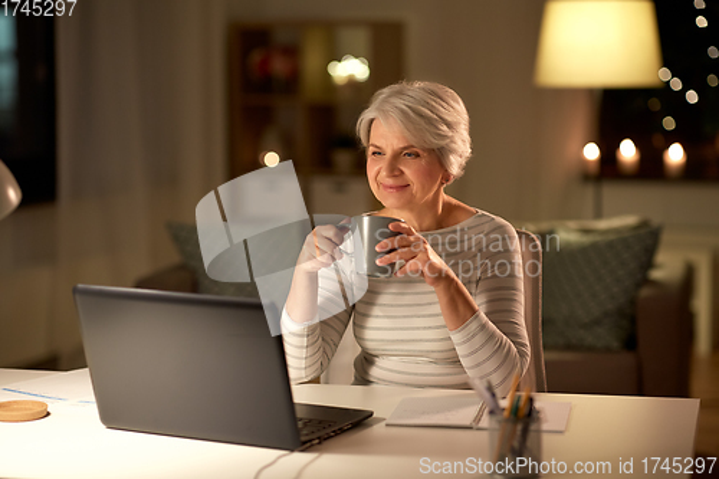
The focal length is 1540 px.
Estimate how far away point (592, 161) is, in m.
5.487
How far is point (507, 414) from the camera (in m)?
1.941
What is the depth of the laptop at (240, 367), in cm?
204.9
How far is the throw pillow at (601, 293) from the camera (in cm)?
364.9
